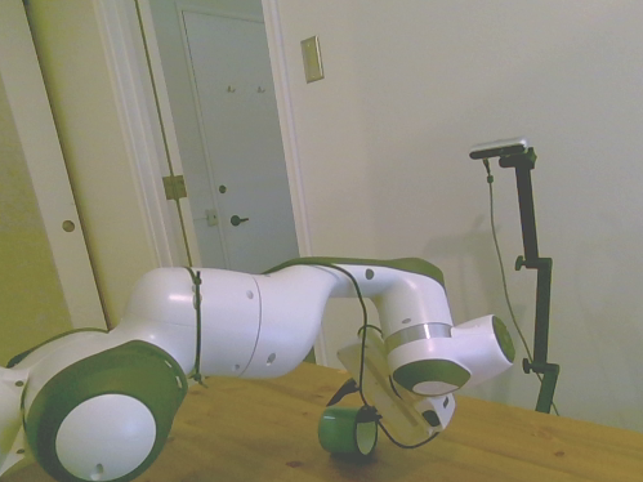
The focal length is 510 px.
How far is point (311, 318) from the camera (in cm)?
51.1
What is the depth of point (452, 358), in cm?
62.8
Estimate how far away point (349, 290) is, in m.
0.63
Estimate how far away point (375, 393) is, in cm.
81.0
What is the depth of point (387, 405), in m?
0.81
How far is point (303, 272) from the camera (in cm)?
55.0
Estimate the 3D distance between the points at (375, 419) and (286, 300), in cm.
41.5
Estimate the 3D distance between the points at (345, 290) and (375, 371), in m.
0.21
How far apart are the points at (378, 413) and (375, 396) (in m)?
0.04
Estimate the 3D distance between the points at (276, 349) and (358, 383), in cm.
37.0
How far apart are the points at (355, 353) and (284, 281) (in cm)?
30.9
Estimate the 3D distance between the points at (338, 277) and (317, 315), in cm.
8.3
